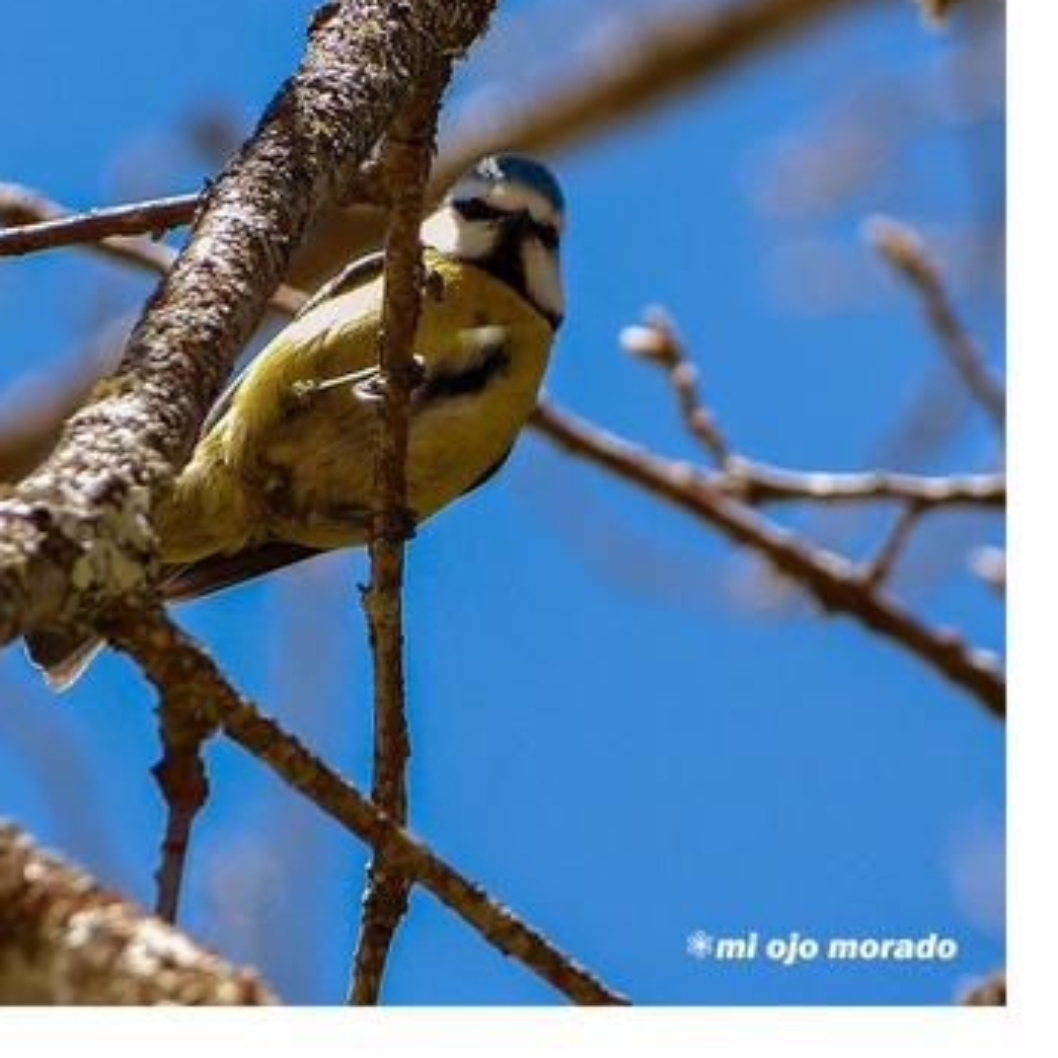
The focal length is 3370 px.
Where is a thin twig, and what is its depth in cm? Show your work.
Location: (396, 521)
Edges: (369, 1004), (433, 74)
Apparent span = sqrt((433 - 369)**2 + (1004 - 74)**2) = 932 px
True span ~ 15.1 cm
Depth = focal length * true span / apparent span = 3370 * 15.1 / 932 = 54.6 cm
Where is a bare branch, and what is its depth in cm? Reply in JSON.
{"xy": [171, 387], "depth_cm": 44.1}
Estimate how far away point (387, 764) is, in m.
0.536
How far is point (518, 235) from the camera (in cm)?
75.2
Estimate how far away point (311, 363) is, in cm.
70.5
